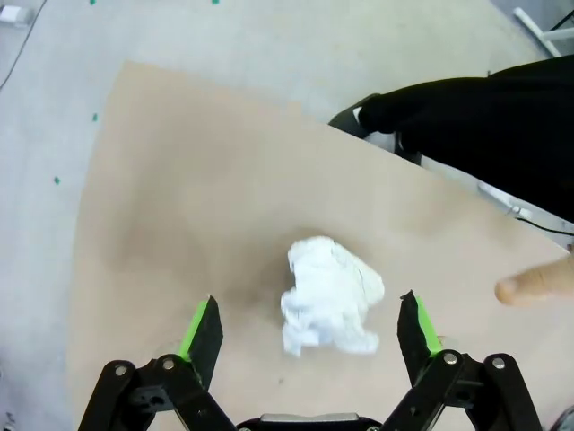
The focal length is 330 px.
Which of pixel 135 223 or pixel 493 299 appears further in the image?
pixel 493 299

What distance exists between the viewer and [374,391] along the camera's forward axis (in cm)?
20.7

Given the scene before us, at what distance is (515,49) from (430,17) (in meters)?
0.599

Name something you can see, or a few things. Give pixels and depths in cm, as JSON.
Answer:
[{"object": "table", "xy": [198, 225], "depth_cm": 15.2}, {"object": "paper wad", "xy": [331, 308], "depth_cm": 13.9}]

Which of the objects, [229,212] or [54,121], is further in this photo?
[54,121]

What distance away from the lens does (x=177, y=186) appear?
0.145 metres

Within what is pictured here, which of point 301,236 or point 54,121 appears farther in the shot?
point 54,121

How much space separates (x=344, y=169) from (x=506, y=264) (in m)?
0.163

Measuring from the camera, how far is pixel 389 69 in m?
1.051

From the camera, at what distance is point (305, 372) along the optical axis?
0.187 meters

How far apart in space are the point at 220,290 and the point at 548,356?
0.398m

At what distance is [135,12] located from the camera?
81.4cm

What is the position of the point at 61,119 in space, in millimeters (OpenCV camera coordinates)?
(-736, -326, 831)

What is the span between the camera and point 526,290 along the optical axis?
0.120 metres

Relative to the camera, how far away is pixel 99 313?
14.8 cm

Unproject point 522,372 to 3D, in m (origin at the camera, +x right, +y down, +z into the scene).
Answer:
(0.262, 0.170, 0.270)

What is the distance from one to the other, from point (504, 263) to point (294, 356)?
17.4 cm

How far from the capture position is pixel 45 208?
2.844 ft
